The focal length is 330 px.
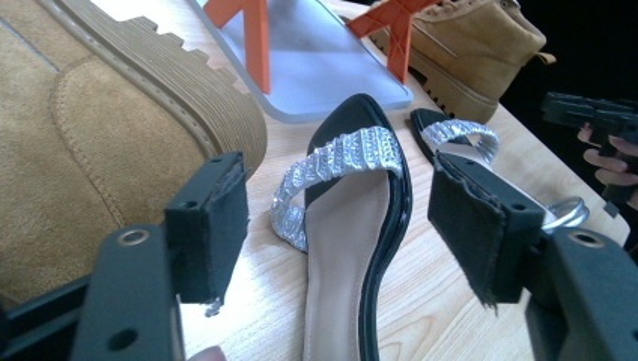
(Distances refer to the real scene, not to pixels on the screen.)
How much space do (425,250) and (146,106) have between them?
0.799ft

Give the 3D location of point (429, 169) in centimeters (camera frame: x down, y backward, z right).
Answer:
(-1.3, -37.8, 12.8)

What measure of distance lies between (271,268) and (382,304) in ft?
0.284

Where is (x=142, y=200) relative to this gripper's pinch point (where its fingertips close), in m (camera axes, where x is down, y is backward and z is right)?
(0.013, -0.034, -0.082)

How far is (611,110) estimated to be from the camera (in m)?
0.381

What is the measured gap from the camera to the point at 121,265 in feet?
0.207

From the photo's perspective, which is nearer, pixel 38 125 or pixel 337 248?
pixel 38 125

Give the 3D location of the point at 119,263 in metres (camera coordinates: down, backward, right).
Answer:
(0.016, -0.063, -0.039)

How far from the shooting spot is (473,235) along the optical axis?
84 mm

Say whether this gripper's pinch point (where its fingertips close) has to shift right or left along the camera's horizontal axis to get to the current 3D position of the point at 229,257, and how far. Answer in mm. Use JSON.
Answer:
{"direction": "left", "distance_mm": 29}

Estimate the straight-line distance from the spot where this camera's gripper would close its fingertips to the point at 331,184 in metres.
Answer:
0.113

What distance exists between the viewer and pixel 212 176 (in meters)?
0.089

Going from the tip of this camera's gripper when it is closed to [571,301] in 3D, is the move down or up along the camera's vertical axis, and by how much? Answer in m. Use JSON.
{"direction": "down", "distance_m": 0.025}

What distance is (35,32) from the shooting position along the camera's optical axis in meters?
0.138

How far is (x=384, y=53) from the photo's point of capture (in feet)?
1.768

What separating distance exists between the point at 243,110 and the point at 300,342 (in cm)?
14.0

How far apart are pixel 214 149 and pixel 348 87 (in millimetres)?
264

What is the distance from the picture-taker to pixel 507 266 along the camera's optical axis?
0.076 m

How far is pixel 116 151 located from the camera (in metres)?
0.135

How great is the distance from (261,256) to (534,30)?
458mm

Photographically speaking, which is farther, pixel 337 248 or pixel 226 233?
pixel 337 248

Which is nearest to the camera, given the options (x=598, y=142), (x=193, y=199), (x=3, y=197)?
(x=193, y=199)

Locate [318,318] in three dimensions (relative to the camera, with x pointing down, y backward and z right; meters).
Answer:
(0.081, -0.191, 0.000)

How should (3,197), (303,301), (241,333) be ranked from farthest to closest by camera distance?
(303,301) → (241,333) → (3,197)

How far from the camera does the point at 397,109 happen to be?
0.437 metres

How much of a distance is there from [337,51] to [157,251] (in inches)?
16.89
